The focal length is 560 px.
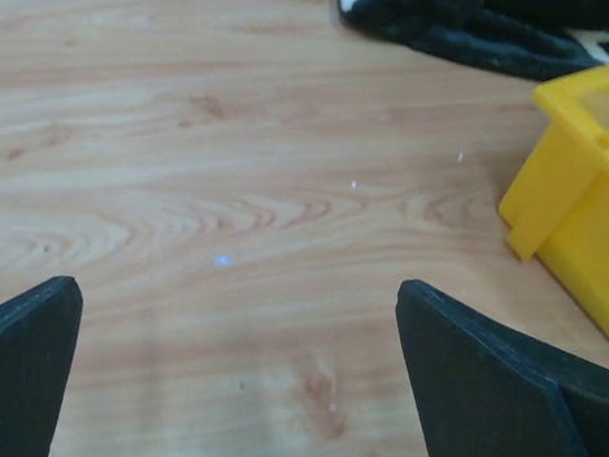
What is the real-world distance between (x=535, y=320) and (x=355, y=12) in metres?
0.217

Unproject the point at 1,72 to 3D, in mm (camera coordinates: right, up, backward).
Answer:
(-189, 98, -328)

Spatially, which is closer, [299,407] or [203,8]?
[299,407]

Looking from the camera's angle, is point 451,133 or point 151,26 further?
point 151,26

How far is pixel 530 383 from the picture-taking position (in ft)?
0.282

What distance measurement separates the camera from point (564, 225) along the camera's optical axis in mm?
254

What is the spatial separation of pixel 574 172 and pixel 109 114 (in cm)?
23.8

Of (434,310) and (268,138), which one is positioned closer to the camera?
(434,310)

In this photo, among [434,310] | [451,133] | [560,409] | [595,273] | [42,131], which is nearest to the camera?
[560,409]

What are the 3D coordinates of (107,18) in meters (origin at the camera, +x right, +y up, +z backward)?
(-0.135, 0.143, -0.365)

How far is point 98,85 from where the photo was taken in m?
0.327

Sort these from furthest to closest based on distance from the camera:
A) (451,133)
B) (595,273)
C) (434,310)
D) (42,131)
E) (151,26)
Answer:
(151,26) → (451,133) → (42,131) → (595,273) → (434,310)

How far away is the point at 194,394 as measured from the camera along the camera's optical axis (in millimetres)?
228

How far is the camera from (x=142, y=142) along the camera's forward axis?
30.4 centimetres

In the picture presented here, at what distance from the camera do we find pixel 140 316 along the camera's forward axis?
245mm

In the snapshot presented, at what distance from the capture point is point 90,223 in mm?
270

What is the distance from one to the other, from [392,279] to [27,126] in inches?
8.59

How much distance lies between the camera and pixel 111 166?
29.2 cm

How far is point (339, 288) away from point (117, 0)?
0.870 feet

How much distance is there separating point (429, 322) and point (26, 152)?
0.829 ft

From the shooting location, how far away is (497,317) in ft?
0.859

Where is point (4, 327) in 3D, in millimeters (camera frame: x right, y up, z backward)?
(-57, -19, -100)

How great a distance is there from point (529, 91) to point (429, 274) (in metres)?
0.154
